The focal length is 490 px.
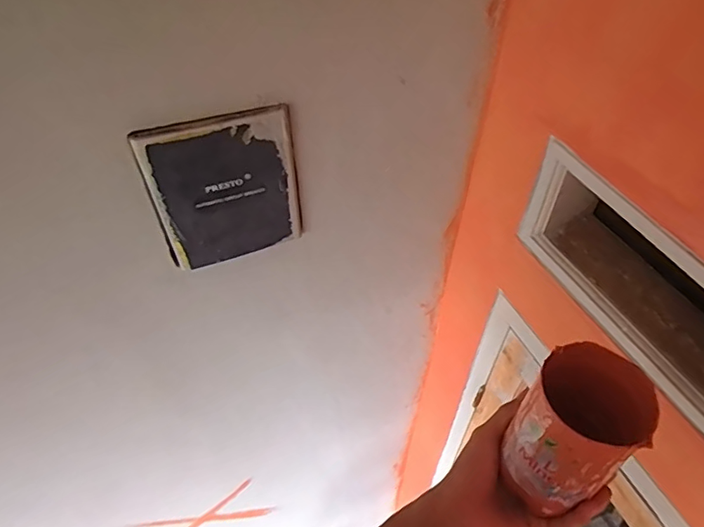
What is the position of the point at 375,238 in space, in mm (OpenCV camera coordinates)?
(34, -35, 698)

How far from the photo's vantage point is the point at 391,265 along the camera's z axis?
765 millimetres

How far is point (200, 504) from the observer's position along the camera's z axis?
1113 mm

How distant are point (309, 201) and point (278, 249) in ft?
0.249

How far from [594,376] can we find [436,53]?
361 millimetres

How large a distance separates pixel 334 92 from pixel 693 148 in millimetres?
332

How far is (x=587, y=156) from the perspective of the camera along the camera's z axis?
0.502 m

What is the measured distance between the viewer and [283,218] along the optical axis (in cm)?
59.3

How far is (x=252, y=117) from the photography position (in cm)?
48.6

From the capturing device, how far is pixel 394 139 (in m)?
0.585

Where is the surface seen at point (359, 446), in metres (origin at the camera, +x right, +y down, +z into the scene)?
(0.019, 0.472, 1.268)

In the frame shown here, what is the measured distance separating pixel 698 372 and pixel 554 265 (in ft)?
0.618

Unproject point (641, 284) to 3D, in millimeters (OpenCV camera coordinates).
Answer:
(334, 25, 548)

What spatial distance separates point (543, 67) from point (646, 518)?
0.548 m

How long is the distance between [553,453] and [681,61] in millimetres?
323

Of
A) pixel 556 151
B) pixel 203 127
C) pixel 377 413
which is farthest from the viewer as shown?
pixel 377 413

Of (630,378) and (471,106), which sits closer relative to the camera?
(630,378)

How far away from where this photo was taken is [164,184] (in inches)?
19.60

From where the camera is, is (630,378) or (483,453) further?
(483,453)

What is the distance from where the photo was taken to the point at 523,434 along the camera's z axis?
375mm

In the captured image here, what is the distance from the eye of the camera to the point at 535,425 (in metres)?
0.358

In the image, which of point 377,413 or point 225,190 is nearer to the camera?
point 225,190

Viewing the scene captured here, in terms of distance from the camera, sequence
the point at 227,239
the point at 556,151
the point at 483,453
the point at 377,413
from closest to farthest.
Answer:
1. the point at 483,453
2. the point at 556,151
3. the point at 227,239
4. the point at 377,413
